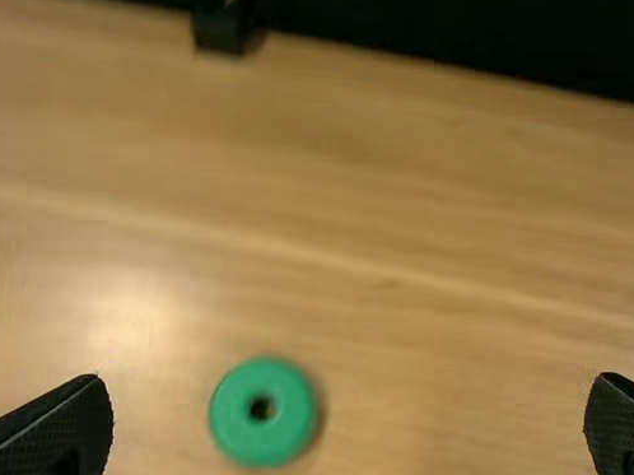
Measured from the camera, the closer of the spot at (327,35) and the spot at (135,256) is the spot at (135,256).
Of the spot at (309,434) and the spot at (3,262), nearest the camera position is the spot at (309,434).
The spot at (327,35) lies at a distance from the spot at (135,256) of about 372 mm.
